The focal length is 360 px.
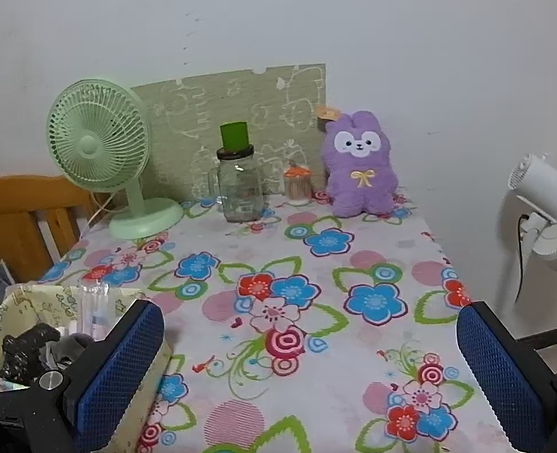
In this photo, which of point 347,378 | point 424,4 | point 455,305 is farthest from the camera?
point 424,4

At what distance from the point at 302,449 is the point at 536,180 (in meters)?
0.656

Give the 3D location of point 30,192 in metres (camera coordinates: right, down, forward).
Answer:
(-0.708, -0.082, 0.829)

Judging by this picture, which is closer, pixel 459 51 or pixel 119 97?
pixel 119 97

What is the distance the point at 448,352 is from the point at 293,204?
0.473 m

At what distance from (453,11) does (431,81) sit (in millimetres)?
174

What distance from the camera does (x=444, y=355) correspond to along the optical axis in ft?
1.099

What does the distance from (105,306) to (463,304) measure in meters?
0.422

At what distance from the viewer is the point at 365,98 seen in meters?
0.708

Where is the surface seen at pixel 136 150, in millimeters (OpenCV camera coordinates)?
(-256, -130, 589)

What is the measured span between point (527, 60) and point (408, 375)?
0.763 meters

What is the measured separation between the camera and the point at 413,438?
0.841 feet

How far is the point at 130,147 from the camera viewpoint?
22.78 inches

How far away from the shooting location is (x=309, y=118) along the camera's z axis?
0.738 m

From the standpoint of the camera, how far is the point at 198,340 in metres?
0.412

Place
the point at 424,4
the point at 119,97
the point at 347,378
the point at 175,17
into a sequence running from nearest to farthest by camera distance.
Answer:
1. the point at 347,378
2. the point at 119,97
3. the point at 424,4
4. the point at 175,17

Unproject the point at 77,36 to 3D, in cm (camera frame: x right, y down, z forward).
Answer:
(-50.2, -44.5, 67.2)

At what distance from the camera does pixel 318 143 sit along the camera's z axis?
762mm

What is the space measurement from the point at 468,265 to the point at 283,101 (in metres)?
0.648

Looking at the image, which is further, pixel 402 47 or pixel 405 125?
pixel 405 125

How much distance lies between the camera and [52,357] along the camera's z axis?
267 millimetres

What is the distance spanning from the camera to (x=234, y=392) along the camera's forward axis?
0.335 metres
